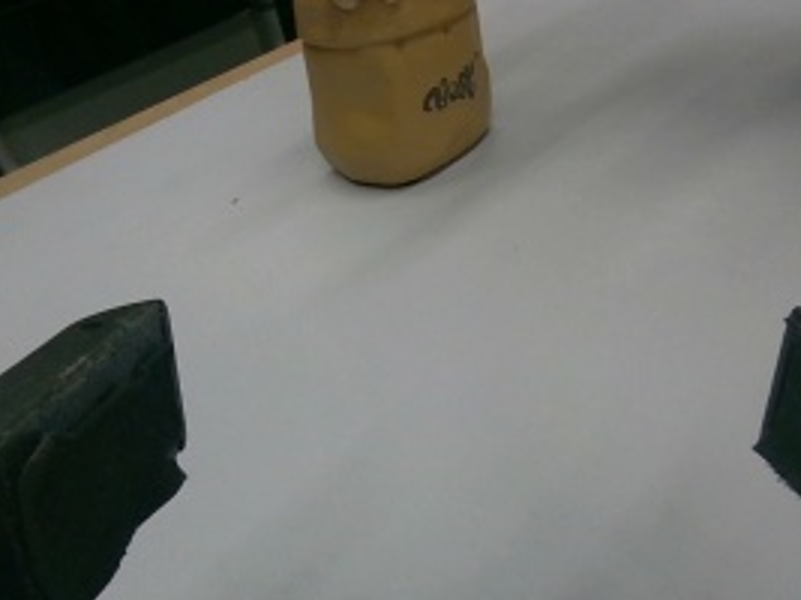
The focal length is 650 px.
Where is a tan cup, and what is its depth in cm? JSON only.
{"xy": [391, 88], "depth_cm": 25.9}
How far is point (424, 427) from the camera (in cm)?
18.4
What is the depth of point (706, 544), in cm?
14.5
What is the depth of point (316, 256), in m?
0.26
